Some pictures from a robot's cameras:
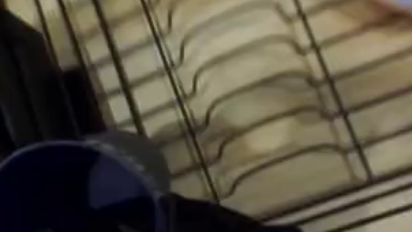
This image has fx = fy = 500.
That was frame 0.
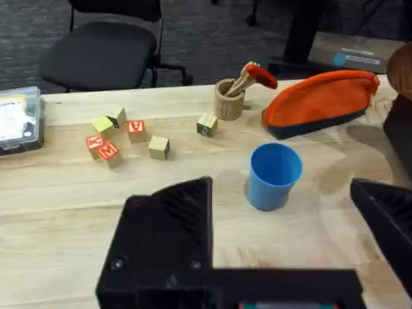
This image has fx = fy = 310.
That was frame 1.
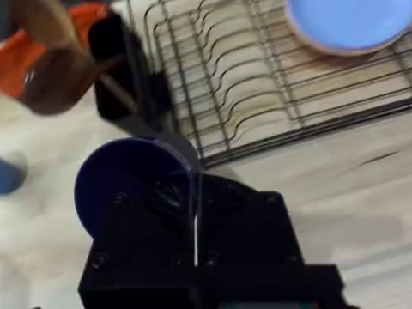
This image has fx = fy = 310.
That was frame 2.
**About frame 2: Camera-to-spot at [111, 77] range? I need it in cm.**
39.9 cm.

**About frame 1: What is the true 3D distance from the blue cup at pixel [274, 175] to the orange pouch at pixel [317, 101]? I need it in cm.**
17.5 cm.

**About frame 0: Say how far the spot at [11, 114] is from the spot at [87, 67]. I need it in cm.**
13.5 cm.

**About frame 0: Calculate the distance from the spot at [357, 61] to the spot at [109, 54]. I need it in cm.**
19.4 cm.

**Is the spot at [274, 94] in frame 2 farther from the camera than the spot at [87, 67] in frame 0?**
Yes.

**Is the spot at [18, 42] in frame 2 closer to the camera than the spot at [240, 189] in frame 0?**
No.

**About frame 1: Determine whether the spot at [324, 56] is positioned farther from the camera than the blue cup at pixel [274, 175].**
Yes.

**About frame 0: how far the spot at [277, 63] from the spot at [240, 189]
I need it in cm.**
10.2 cm.

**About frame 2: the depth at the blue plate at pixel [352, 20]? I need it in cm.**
46.3 cm.

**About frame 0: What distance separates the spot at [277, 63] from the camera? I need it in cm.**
40.1 cm.

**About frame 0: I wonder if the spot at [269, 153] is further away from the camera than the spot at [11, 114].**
Yes.

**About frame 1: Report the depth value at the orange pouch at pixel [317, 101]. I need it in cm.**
57.9 cm.

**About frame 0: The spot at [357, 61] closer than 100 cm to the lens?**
Yes.

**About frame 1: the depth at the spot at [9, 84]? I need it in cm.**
193.1 cm.

